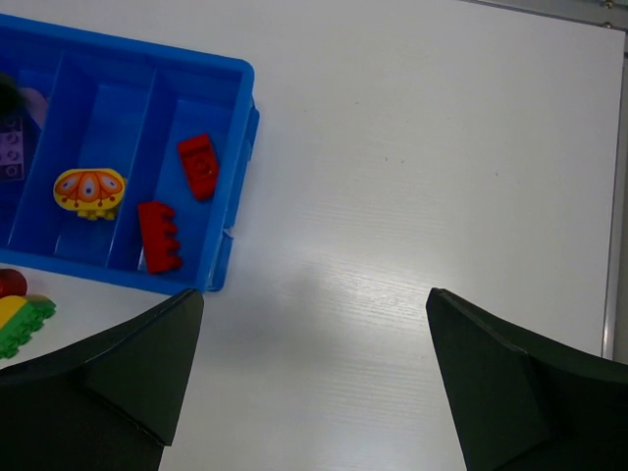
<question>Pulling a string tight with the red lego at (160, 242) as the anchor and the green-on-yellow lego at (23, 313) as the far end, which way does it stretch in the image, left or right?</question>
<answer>left</answer>
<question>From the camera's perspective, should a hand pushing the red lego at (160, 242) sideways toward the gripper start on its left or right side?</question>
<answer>left</answer>
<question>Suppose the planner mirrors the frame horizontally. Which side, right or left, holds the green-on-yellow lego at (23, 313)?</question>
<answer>right</answer>
